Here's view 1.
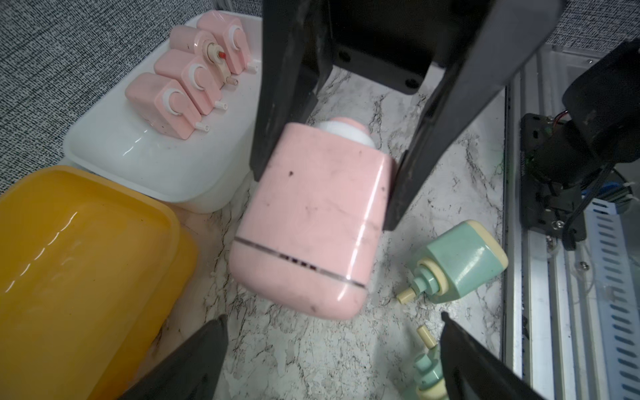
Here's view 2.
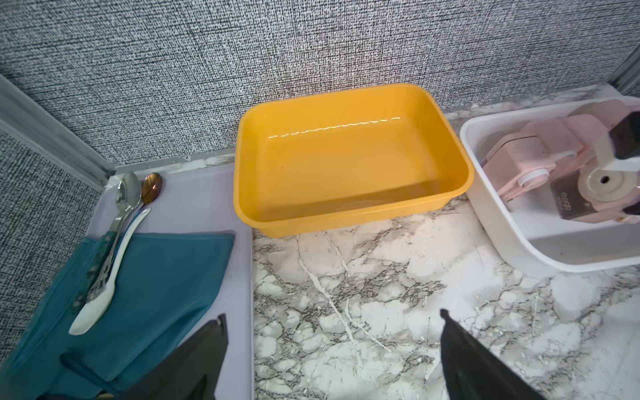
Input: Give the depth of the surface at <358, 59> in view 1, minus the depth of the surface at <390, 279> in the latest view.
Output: -20.4 cm
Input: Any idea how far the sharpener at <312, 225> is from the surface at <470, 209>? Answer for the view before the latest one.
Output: 30.3 cm
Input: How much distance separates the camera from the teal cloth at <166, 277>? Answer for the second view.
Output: 32.2 cm
